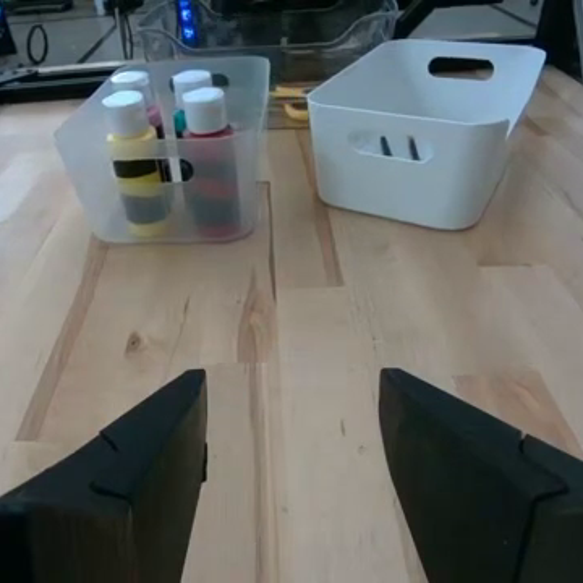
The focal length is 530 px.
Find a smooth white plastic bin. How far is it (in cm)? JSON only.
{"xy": [478, 104], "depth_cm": 47.4}
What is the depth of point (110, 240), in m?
0.40
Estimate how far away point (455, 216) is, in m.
0.36
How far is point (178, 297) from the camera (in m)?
0.34
